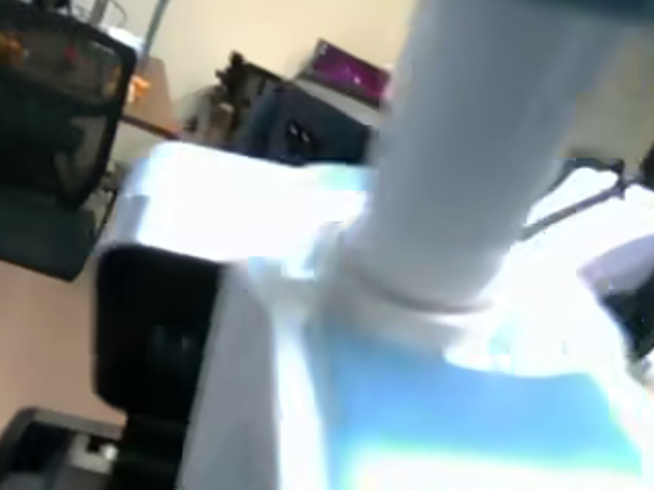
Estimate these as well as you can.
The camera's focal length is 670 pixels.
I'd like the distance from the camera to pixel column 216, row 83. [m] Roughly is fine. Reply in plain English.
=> The z-distance from the camera to pixel column 216, row 83 is 2.8 m.
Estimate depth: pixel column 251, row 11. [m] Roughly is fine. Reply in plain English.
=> From the lens, pixel column 251, row 11 is about 2.8 m away.
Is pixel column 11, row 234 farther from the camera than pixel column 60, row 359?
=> yes
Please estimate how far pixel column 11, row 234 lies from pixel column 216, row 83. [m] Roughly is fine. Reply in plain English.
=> A string stretched from pixel column 11, row 234 to pixel column 216, row 83 would measure 1.4 m.
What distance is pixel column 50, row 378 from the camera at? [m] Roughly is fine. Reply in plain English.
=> From the viewpoint of this photo, pixel column 50, row 378 is 0.7 m away.
